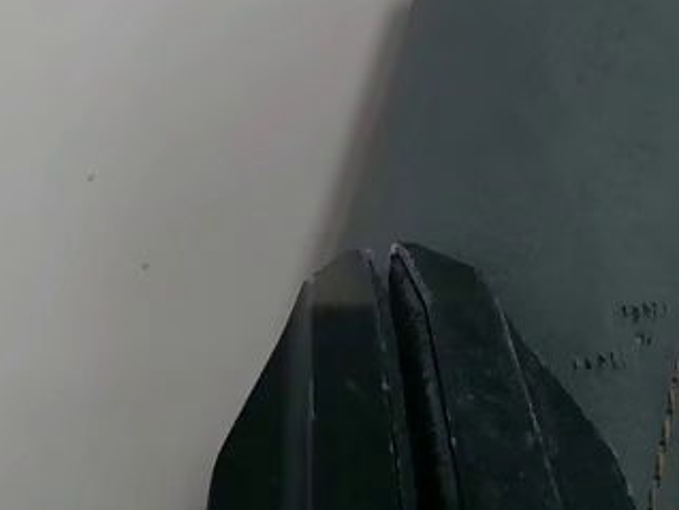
Would you say the stitched grey case at (624, 137) lies more than 3 in from where the camera is? (Y/N) Y
Which one's further back, the spot at (327, 60) or the spot at (665, 220)? Answer in a sentence. In this photo, of the spot at (327, 60) and the spot at (665, 220), the more distant one is the spot at (327, 60).
Checking: how far is the spot at (515, 421) from my camera right now? Answer in a sentence. Measured from the camera, the spot at (515, 421) is 2.6 in away.
So how far away from us is the spot at (282, 208) in this picture? Answer in a sentence. The depth of the spot at (282, 208) is 5.6 in.
From this vantage point, how far off is the spot at (534, 24)? Answer in a sentence. Looking through the camera, the spot at (534, 24) is about 4.2 in away.
